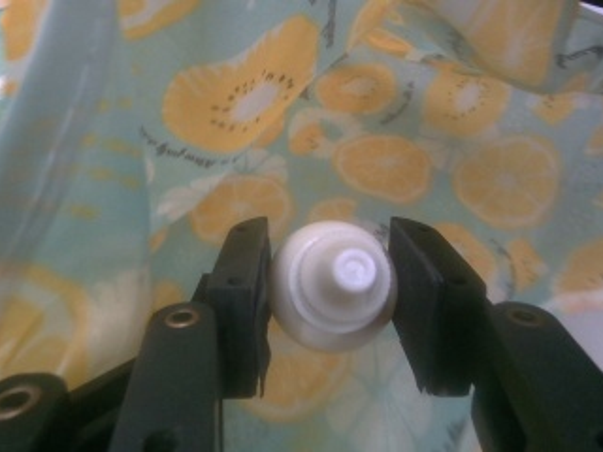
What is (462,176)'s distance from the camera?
0.200m

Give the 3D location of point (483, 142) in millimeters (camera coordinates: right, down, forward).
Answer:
(91, -42, 208)

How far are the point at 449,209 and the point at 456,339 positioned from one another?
0.127m

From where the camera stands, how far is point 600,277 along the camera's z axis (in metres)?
0.181

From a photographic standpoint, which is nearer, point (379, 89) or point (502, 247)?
point (502, 247)

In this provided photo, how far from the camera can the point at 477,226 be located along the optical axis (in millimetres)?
185

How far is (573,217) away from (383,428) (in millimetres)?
130

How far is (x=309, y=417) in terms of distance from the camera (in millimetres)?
143

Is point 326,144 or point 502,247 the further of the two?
point 326,144

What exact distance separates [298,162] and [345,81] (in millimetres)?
65

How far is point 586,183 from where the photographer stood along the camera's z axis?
193 millimetres

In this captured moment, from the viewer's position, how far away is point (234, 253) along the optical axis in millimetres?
85

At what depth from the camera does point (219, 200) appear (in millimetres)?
193

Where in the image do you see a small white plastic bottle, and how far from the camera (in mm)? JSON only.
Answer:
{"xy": [334, 285], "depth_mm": 82}

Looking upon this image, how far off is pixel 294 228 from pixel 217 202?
0.126ft

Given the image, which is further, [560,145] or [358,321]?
[560,145]

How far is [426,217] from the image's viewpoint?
0.625 feet

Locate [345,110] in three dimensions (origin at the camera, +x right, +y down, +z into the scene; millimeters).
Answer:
(25, -66, 232)
